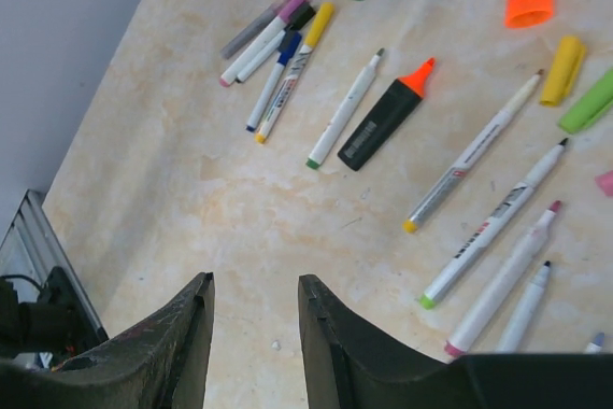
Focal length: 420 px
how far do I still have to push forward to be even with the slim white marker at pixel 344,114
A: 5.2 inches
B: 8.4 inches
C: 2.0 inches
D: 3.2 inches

B

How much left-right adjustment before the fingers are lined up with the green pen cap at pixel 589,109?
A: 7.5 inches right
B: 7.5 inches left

A

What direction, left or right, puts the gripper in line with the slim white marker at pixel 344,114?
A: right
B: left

A

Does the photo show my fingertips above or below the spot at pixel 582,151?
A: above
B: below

B

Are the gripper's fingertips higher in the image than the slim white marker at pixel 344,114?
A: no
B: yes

A

